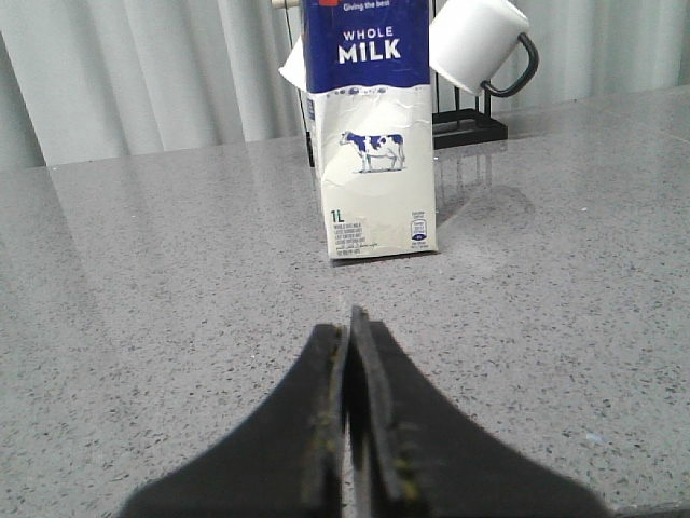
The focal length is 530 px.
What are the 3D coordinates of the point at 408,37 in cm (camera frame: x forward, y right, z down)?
(30.3, 3.5, -11.3)

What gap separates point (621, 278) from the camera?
11.79 inches

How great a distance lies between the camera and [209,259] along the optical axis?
39.5 cm

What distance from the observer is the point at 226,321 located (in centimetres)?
30.8

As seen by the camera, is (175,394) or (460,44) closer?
(175,394)

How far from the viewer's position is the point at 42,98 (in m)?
0.72

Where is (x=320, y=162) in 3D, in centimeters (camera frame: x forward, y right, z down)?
(33.0, -1.6, -4.5)

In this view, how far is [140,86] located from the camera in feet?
2.39

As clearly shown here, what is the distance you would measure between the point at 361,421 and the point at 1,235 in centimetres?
52.3

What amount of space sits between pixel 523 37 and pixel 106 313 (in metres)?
0.46

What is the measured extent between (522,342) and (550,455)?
7.0cm

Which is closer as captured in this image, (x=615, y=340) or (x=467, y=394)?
(x=467, y=394)

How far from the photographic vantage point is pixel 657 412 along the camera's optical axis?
8.12 inches

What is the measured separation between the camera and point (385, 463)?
0.07 meters

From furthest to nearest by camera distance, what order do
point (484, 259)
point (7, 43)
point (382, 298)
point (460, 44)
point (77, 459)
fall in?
point (7, 43) → point (460, 44) → point (484, 259) → point (382, 298) → point (77, 459)

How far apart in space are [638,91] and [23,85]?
853 mm

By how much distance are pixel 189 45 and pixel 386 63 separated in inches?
19.46

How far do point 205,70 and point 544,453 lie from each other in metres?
0.68

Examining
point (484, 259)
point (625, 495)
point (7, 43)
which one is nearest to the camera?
point (625, 495)

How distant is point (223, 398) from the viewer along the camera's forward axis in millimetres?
244

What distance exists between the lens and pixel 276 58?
737 millimetres

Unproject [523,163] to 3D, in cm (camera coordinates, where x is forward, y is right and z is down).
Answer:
(52.0, 17.4, -7.0)

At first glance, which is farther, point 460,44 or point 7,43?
point 7,43
